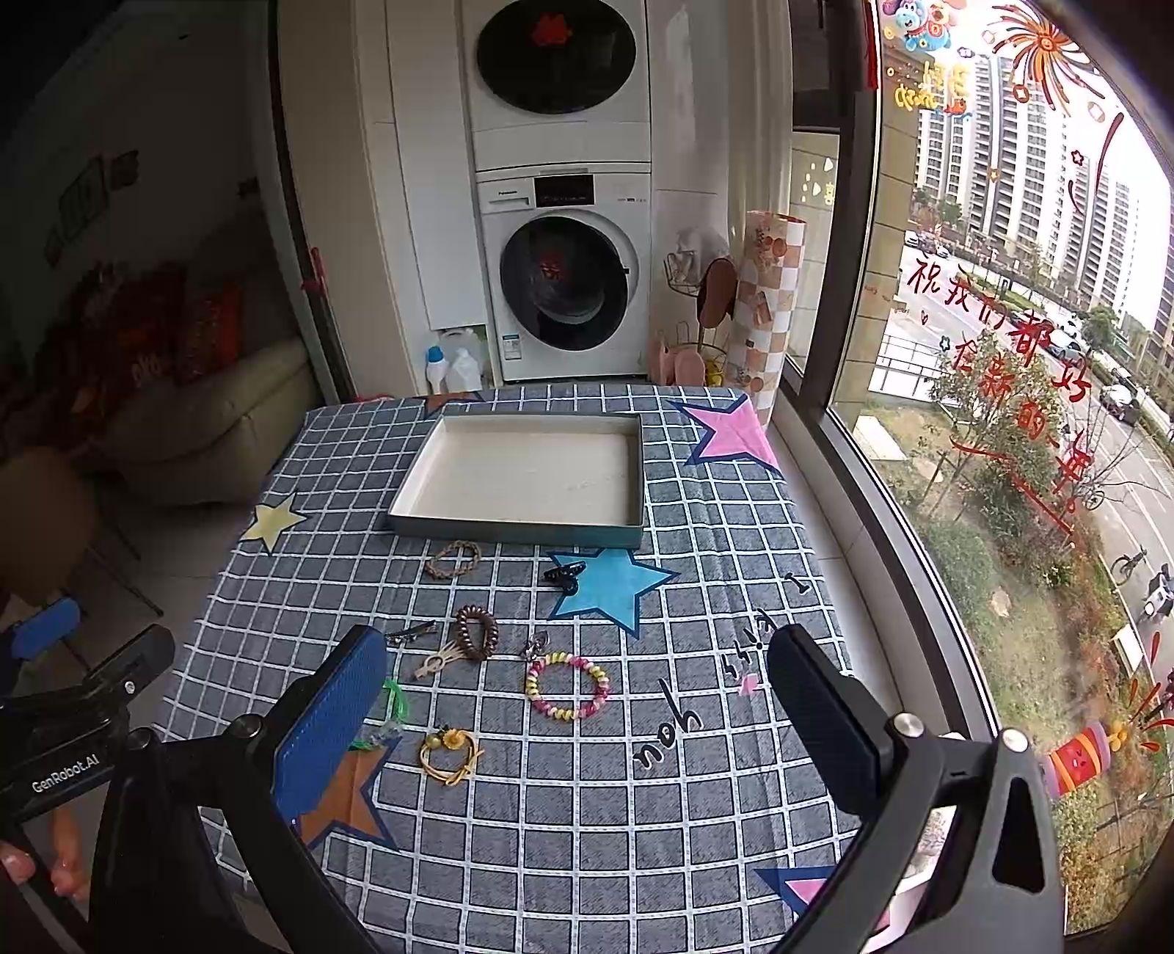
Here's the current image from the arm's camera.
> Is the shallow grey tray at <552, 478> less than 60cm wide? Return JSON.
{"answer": true}
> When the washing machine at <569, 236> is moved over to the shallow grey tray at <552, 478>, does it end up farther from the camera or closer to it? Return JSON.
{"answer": "closer"}
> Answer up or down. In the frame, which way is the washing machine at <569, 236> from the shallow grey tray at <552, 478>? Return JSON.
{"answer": "up"}
